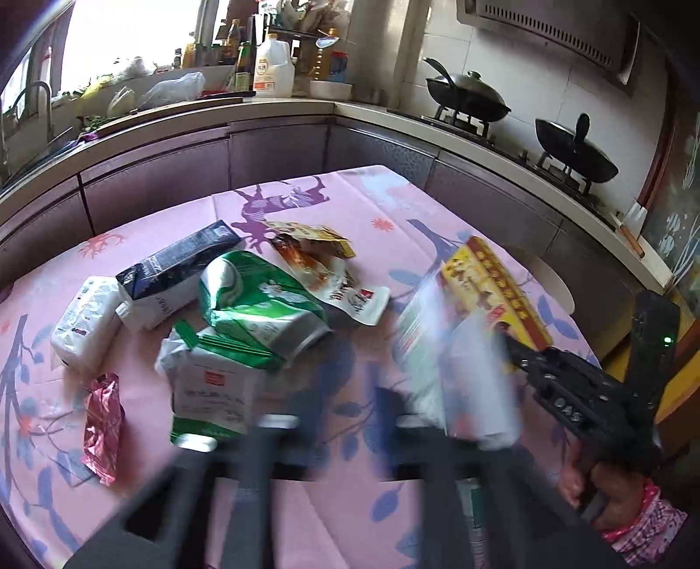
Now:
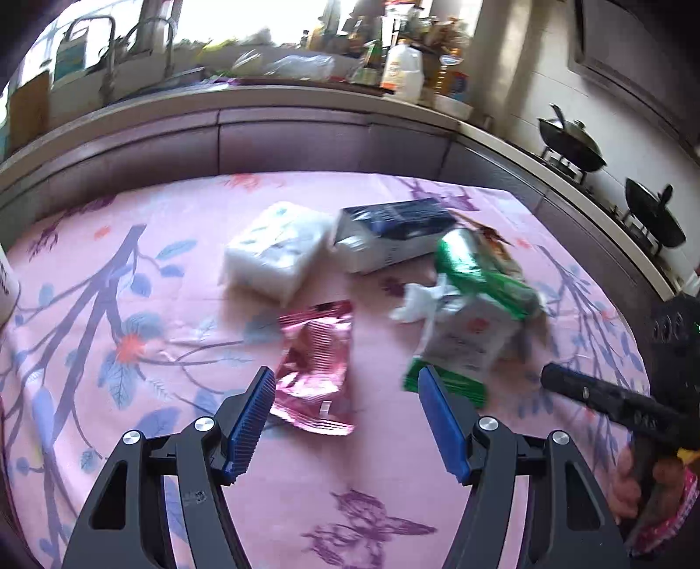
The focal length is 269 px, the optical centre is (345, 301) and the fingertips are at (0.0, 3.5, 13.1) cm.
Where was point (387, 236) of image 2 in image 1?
[146, 293]
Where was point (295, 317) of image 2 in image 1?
[91, 389]
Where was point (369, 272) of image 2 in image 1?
[154, 326]
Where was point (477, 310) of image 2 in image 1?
[199, 365]
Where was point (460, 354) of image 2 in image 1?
[217, 405]
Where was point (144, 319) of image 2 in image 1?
[28, 403]
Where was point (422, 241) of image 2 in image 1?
[192, 282]
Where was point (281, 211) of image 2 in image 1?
[87, 287]
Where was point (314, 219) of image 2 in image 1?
[105, 290]
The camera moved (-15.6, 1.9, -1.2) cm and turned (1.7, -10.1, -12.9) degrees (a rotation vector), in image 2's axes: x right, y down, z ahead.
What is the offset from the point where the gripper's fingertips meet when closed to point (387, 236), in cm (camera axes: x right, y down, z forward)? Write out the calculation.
Match in image 1: (146, 293)
Lens distortion: too large to triangulate
Depth by eye ~ 20.9 cm
Right of the camera ~ 3.4 cm
Down from the camera ~ -5.2 cm
From the fingertips = (right, down, depth) - fingertips = (3.4, -5.2, 20.9) - (0.0, 3.5, 13.1) = (3.4, -8.7, 7.8) cm
If I closed now, would that point be between the fingertips? no
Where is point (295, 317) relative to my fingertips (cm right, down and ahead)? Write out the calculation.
Match in image 1: (91, 389)
Lens distortion: too large to triangulate
Depth by eye ~ 17.5 cm
Right of the camera = (x - centre x) * depth / focal length = (295 - 345) * 17.5 / 269 = -3.3 cm
Down from the camera = (y - centre y) * depth / focal length = (317 - 301) * 17.5 / 269 = 1.0 cm
From the fingertips = (right, down, depth) - fingertips = (-3.3, 1.0, 17.5) - (0.0, 3.5, 13.1) = (-3.3, -2.5, 4.4) cm
If I closed now, would that point be between the fingertips? no
